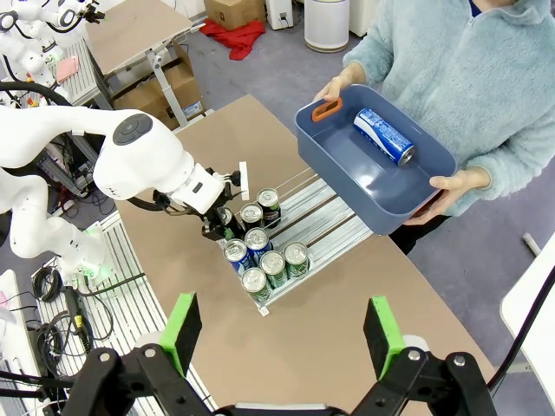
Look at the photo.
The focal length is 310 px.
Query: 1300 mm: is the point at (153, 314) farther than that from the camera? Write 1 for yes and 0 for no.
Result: 0
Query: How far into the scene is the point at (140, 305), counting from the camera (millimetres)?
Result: 903 mm.
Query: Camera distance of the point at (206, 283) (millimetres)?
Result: 778 mm.
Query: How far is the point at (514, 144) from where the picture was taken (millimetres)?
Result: 492 mm.
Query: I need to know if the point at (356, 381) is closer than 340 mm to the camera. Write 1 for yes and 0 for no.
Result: 0
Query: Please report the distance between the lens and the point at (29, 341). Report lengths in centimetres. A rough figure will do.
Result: 82 cm.
